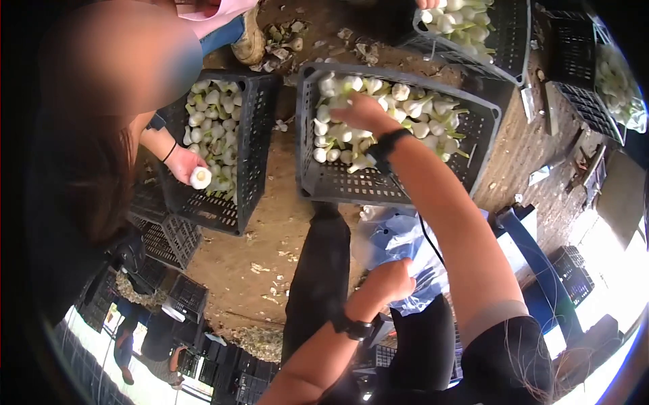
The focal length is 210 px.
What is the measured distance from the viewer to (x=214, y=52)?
0.407m

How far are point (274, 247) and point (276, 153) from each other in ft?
1.532

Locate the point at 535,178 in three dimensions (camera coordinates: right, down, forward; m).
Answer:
(0.766, -0.113, 0.554)

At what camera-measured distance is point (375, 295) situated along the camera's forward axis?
1.048ft

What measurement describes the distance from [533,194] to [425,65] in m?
0.682

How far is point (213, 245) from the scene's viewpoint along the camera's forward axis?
92.7 cm

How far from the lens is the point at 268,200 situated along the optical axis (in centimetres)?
75.9

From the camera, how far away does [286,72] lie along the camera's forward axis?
1.564 feet

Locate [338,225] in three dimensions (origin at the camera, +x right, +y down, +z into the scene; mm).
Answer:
(-14, 58, 636)

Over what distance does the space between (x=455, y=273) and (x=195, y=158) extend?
1.898 feet

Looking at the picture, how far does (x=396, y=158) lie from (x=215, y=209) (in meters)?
0.568

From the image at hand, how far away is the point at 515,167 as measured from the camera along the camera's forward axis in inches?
21.14

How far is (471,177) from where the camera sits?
1.510 feet

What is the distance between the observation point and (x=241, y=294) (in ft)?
3.972

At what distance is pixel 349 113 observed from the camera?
36.4 cm

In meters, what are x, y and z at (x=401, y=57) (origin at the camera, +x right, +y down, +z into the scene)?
(0.165, -0.420, 0.456)
